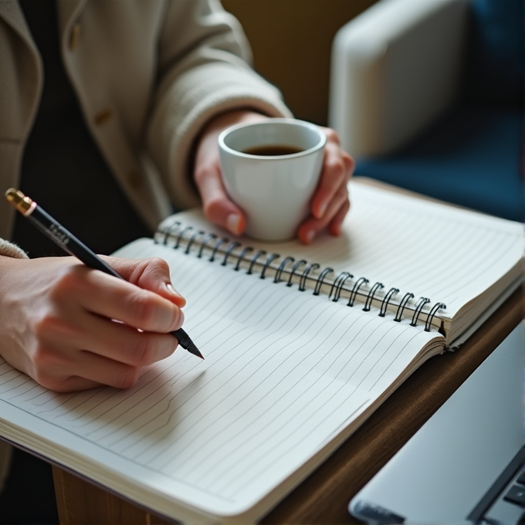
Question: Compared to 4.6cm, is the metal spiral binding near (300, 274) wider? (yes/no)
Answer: no

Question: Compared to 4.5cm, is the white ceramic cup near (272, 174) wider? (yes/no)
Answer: yes

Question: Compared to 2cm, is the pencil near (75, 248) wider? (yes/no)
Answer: no

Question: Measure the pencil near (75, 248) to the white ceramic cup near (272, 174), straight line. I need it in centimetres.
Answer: 19.3cm

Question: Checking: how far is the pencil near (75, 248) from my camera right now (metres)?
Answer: 0.625m

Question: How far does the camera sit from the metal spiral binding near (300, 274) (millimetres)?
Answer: 748mm

